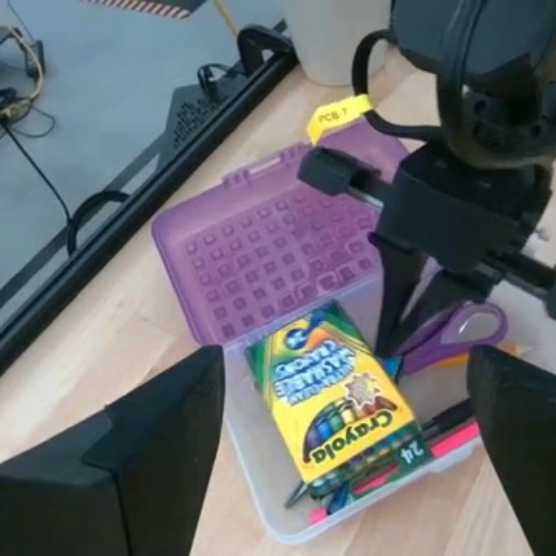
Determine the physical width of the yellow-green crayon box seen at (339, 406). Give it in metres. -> Around 0.071 m across.
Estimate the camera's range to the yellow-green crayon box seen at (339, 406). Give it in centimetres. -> About 29.3 cm.
